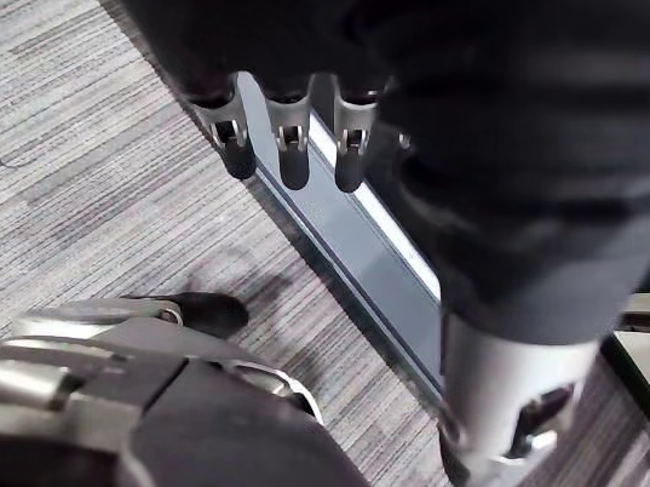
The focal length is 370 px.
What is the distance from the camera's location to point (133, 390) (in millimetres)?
129

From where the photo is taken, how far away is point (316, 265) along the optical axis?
58.6cm

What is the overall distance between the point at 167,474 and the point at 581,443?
2.632 ft

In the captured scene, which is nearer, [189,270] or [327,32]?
[327,32]

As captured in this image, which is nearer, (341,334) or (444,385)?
(444,385)

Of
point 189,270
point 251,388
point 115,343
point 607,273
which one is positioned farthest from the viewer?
point 189,270

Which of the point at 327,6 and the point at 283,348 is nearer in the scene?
the point at 327,6

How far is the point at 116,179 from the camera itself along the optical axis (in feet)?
1.78

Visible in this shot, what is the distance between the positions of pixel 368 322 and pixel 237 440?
1.617 ft

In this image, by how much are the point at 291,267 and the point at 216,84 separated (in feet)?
1.56

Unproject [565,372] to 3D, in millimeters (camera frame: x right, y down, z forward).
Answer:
(53, 28, 77)

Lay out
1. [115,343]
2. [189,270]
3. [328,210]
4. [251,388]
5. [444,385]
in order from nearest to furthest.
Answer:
[444,385], [251,388], [115,343], [328,210], [189,270]

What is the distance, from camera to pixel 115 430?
111 millimetres

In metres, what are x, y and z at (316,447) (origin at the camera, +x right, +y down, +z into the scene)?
(-0.003, 0.070, 0.121)

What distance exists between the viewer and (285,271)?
22.58 inches

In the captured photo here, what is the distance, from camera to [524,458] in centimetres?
9.4

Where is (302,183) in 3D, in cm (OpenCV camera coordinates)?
(-1.2, -3.2, 20.1)

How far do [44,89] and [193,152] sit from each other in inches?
8.30

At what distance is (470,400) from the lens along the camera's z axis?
0.09 metres

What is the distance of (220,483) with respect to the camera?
0.10m

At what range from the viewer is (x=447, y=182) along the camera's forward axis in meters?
0.07

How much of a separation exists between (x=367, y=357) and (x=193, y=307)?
0.915 ft

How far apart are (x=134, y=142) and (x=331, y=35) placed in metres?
0.57
